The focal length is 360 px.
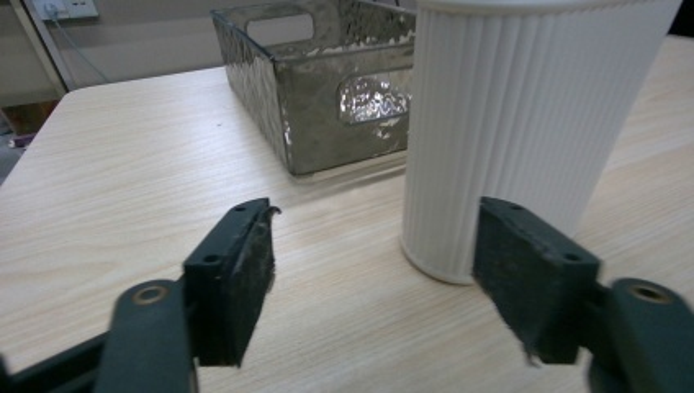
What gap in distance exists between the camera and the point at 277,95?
0.204 m

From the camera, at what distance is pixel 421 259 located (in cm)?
16.7

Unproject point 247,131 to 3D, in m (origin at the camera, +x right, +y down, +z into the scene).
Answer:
(-0.086, -0.056, 0.307)

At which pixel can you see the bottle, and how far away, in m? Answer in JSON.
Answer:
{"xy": [524, 123], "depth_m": 0.121}

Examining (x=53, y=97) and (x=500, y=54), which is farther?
(x=53, y=97)

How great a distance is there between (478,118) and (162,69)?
159.3cm

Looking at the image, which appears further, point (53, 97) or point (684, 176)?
point (53, 97)

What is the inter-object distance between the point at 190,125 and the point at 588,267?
0.327 m

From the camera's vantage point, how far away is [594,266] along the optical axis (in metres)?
0.066

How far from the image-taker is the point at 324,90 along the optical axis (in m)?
0.210

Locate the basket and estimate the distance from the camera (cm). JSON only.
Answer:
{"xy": [328, 99], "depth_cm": 21.3}

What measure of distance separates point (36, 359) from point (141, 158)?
0.168m

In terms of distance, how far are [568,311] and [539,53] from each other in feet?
0.259

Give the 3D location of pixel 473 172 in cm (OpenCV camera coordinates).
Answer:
(4.8, -0.9, 13.4)

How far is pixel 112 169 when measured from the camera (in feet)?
0.854

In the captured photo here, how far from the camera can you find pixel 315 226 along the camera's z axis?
199 millimetres

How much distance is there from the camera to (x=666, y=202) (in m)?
0.210

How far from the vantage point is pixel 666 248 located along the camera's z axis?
0.178 meters

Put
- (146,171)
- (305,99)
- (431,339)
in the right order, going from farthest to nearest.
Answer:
(146,171) → (305,99) → (431,339)
